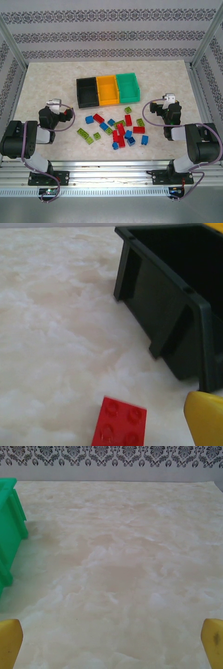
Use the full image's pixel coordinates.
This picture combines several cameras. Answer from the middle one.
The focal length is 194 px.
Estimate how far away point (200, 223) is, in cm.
23.8
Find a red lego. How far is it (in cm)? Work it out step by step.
Pixel: (122, 425)
Opposite edges: (97, 420), (145, 432)
Size in pixels = sqrt((145 - 97)^2 + (432 - 420)^2) = 49 px
Real size ≈ 3.2 cm
Depth = focal length * real size / size in pixels = 194 * 3.2 / 49 = 12.7 cm
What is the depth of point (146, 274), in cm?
18.5
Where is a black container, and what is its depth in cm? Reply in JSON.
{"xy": [168, 309], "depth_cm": 15.8}
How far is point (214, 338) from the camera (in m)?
0.209
